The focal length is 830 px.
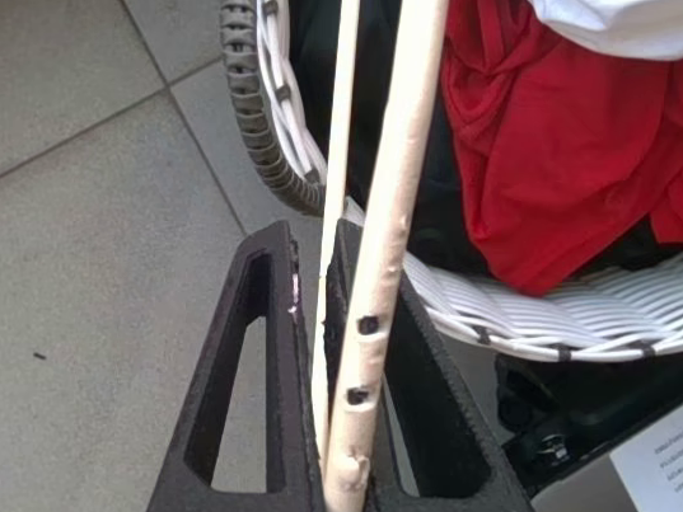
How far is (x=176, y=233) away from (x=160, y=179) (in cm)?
4.6

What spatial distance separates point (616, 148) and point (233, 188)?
0.361m

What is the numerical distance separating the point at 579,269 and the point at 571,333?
0.066 m

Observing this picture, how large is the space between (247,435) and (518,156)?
1.277 ft

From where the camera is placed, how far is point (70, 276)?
0.674 meters

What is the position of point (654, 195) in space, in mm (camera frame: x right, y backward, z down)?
(154, -442, -30)

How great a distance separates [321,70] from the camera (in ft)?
1.372

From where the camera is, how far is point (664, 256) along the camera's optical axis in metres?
0.503

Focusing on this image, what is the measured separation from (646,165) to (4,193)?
479 mm

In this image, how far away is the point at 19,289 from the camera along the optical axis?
0.665 metres

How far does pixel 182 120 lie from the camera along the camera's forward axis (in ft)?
2.257

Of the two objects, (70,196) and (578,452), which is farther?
(70,196)

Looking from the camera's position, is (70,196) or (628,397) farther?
(70,196)

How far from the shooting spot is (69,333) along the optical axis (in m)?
0.677

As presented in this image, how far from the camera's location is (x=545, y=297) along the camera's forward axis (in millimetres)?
486

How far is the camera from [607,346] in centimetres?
43.4

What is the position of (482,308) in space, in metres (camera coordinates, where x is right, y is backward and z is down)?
(0.070, -0.441, 0.027)

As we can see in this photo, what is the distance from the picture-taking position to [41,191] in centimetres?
66.3

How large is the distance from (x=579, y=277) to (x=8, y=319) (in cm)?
44.4

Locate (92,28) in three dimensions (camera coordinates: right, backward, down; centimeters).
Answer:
(-20.4, -66.3, -18.5)
